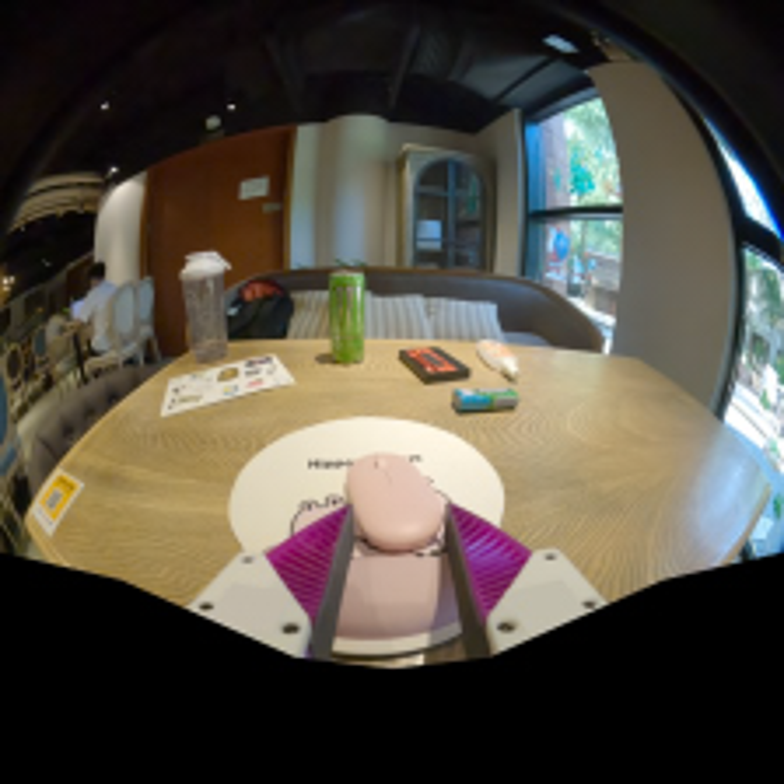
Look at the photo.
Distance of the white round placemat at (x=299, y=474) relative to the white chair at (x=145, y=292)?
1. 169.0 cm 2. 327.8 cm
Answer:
2. 327.8 cm
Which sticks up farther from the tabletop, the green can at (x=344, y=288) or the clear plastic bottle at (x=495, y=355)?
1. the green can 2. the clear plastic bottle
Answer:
1. the green can
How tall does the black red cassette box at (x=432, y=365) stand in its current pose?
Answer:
1.7 cm.
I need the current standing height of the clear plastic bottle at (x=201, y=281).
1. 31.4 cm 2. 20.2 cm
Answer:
2. 20.2 cm
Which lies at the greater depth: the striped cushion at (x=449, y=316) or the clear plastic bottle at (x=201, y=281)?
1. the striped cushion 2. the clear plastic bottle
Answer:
1. the striped cushion
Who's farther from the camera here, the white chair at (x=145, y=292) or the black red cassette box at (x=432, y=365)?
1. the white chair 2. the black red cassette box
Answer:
1. the white chair
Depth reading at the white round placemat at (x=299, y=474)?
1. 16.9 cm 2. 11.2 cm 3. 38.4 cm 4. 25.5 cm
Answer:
4. 25.5 cm
